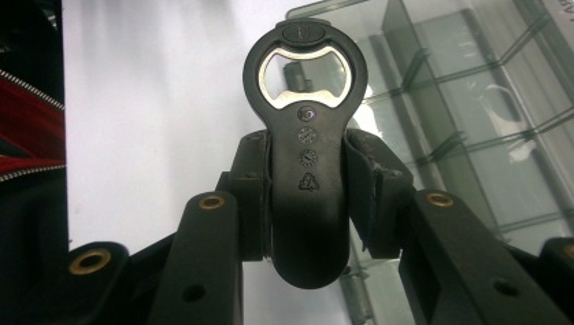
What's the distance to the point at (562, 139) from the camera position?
172 millimetres.

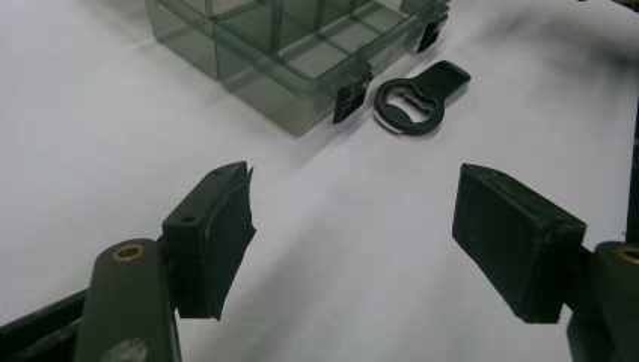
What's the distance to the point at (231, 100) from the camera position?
196 millimetres.

